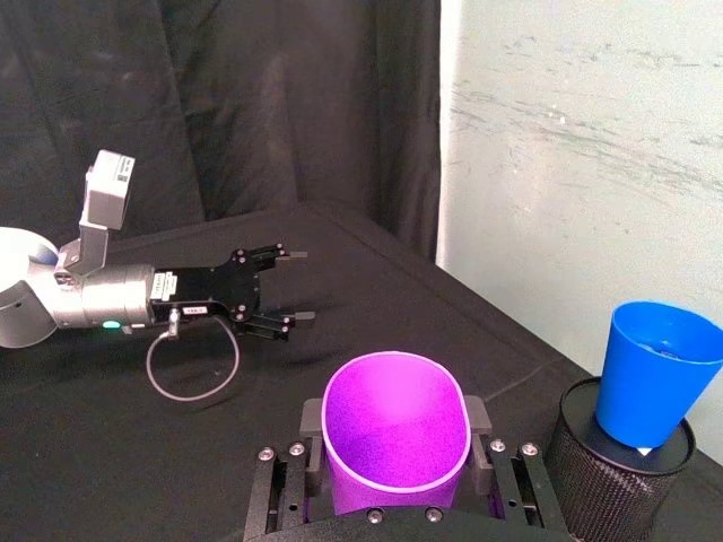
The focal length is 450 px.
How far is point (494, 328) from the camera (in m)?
0.551
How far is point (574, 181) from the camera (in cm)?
74.1
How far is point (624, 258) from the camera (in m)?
0.694
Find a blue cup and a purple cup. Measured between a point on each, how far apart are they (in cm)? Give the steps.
Blue cup: at (684, 339), depth ~ 28.8 cm
Purple cup: at (395, 422), depth ~ 17.1 cm
Offset across the image ~ 19.8 cm
Depth offset = 28.8 - 17.1 = 11.7 cm
Straight-line distance = sqrt(offset across the image**2 + depth offset**2) = sqrt(19.8**2 + 11.7**2) = 23.0 cm
